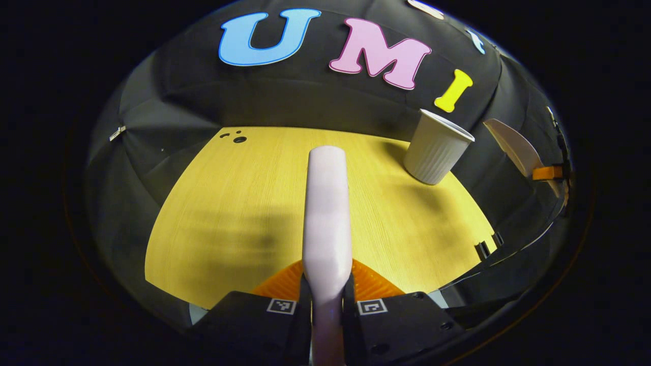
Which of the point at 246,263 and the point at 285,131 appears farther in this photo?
the point at 285,131

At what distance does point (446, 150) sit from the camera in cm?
38.6

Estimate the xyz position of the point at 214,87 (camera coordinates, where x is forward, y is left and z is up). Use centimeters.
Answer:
(40.1, 43.0, 43.6)

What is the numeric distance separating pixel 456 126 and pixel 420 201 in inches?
15.94

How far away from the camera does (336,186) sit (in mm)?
122

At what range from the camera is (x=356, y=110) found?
1.899ft

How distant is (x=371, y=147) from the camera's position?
639 mm

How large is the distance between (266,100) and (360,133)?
17.22 inches

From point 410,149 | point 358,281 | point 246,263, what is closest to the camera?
point 358,281

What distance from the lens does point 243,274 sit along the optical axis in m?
0.220

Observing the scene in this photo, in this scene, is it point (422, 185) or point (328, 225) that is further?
point (422, 185)

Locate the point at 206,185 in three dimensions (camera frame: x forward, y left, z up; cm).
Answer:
(36.2, 32.9, 0.3)

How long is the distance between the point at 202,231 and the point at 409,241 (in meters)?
0.460

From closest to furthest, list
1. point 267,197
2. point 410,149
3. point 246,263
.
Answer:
point 246,263 → point 267,197 → point 410,149

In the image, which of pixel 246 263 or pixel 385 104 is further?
pixel 385 104

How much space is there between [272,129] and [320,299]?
0.723 meters

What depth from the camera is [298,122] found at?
62.0cm

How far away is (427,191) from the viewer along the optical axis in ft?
1.541

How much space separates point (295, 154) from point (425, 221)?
460 mm

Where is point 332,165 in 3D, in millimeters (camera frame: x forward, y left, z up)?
(133, -6, 20)

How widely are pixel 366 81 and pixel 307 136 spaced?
1.128ft

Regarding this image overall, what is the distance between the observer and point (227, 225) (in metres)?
0.289

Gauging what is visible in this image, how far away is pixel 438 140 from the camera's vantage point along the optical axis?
38.7cm
